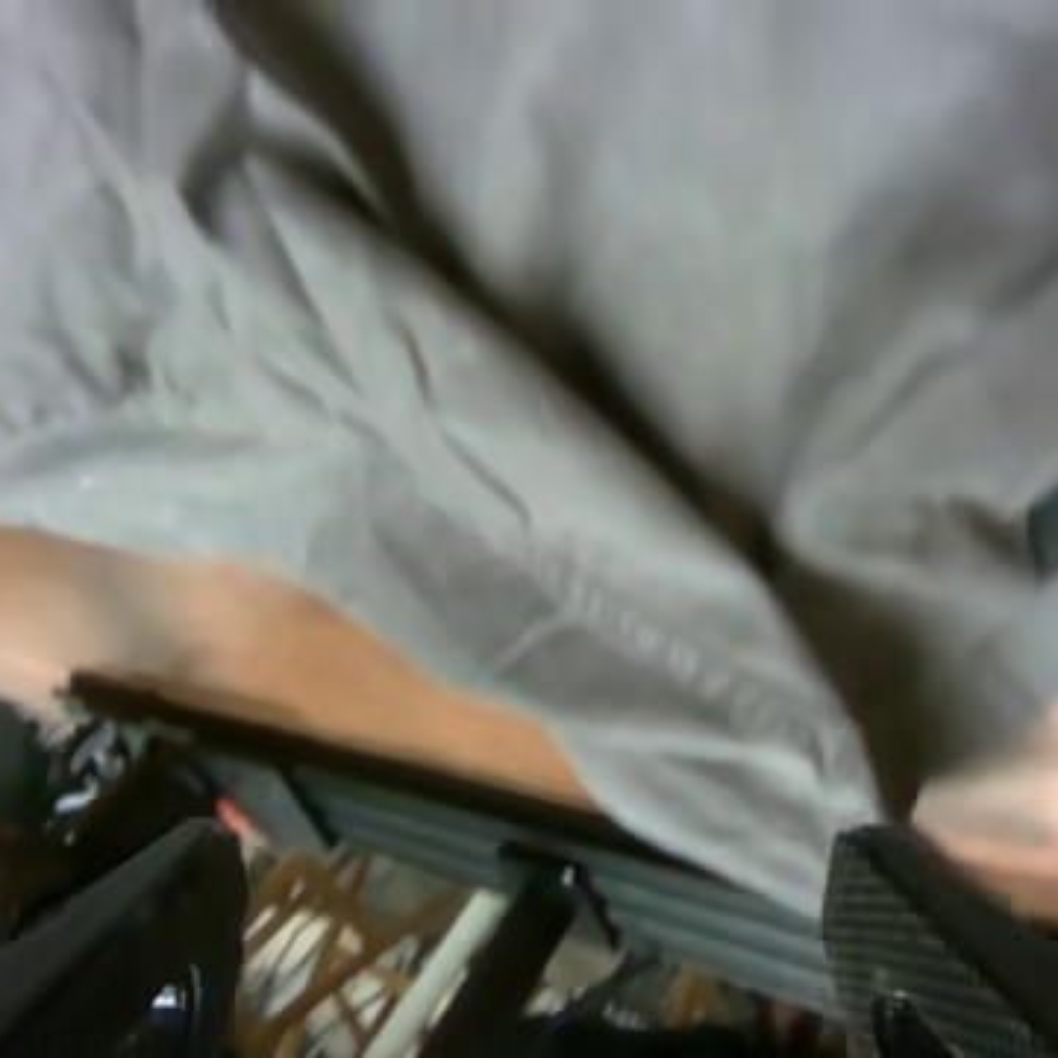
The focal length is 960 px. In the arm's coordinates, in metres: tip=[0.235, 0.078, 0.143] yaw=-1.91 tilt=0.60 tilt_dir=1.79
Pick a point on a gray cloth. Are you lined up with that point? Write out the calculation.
Gray cloth: pixel (589, 321)
Spot straight below the gripper: (875, 326)
Gap right in the image ~ -0.057 m
Gap up in the image ~ -0.015 m
Image right, in the arm's axes = (cos(yaw), sin(yaw)) = (cos(-1.91), sin(-1.91)) = (-0.333, -0.943)
Image up, in the arm's axes = (-sin(yaw), cos(yaw)) = (0.943, -0.333)
Move = gap right * image right + gap up * image up = -0.057 * (-0.333, -0.943) + (-0.015) * (0.943, -0.333) = (0.005, 0.059) m
Target = tip + move = (0.235, 0.078) + (0.005, 0.059) = (0.240, 0.137) m
Length of the move = sqrt(0.005**2 + 0.059**2) = 0.059 m
Lined up (within 0.02 m)? 0.059 >= 0.02, so no
